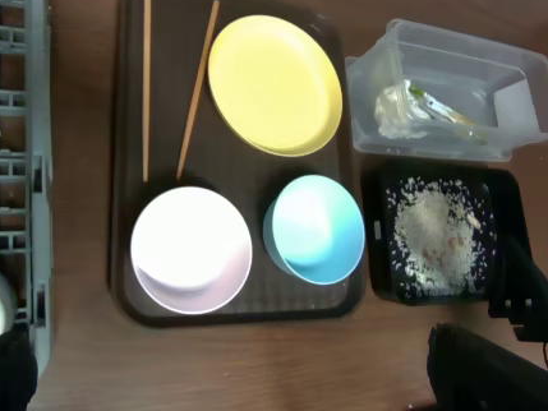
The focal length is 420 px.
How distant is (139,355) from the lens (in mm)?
389

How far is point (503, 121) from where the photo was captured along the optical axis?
2.322 feet

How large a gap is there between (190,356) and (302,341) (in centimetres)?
13.2

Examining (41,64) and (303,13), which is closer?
(41,64)

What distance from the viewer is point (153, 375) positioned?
0.393m

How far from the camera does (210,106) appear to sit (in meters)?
0.476

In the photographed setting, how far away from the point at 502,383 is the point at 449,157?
633 mm

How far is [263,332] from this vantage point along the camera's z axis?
45.8cm

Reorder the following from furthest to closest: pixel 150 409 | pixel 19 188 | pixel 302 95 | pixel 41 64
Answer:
pixel 302 95, pixel 150 409, pixel 19 188, pixel 41 64

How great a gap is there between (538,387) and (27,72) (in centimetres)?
35.4

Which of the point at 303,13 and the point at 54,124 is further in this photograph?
the point at 303,13

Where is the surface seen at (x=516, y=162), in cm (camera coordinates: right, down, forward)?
(40.4, -7.2, 74.3)

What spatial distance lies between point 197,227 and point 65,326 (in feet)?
0.511

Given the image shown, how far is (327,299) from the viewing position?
19.82 inches

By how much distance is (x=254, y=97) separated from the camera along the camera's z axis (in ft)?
1.661

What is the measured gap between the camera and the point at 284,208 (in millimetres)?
488

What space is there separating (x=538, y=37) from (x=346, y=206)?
650mm

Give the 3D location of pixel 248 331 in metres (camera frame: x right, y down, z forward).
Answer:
(-0.029, 0.136, 0.450)

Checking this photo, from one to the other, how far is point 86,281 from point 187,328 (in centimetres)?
11.2

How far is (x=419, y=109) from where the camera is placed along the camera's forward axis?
23.90 inches

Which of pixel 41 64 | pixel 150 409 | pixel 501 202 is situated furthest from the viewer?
pixel 501 202

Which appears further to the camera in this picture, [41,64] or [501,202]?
[501,202]

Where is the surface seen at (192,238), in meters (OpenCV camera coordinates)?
(-0.086, 0.034, 0.425)
